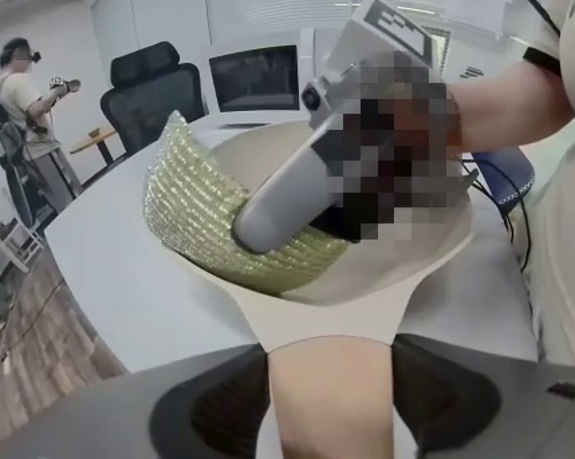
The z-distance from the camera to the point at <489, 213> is ten inches.
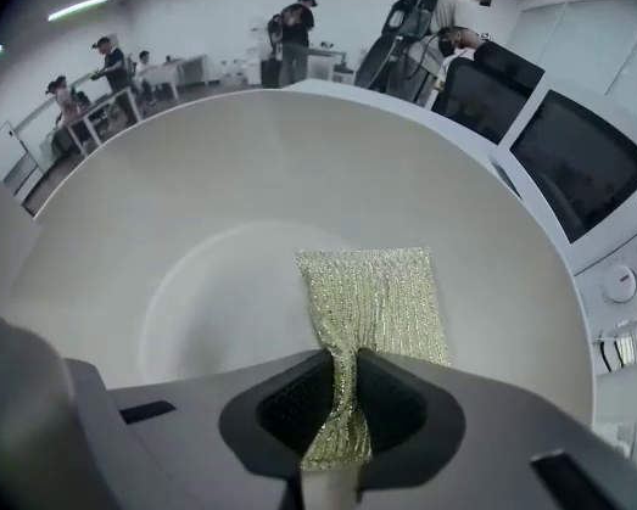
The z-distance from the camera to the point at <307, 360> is three inches.
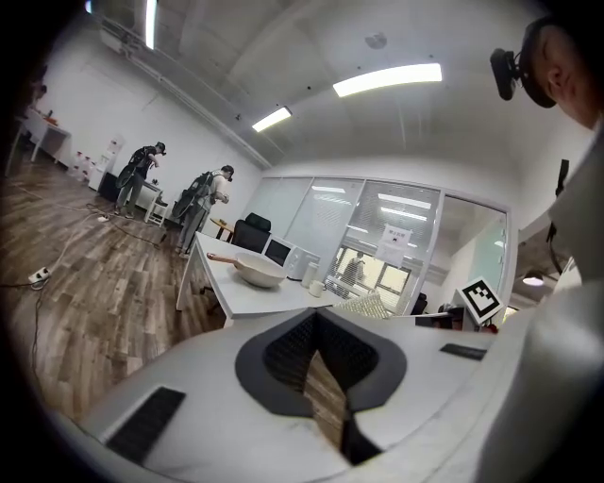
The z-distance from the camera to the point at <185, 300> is forty-five inches.
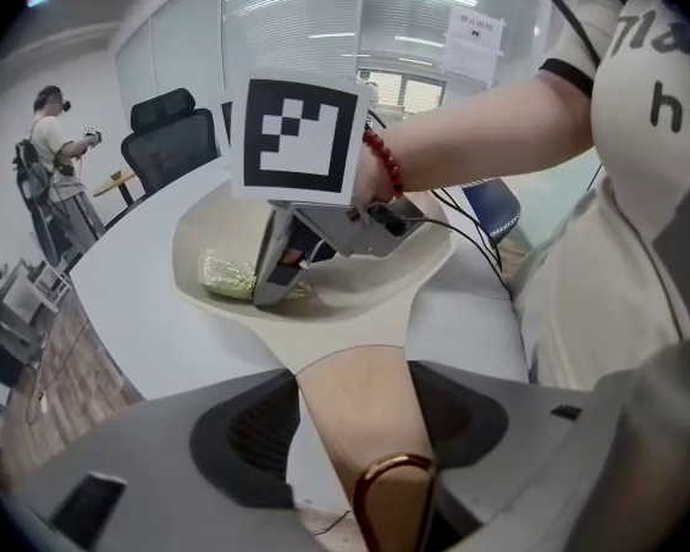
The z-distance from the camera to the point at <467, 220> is fourteen inches.
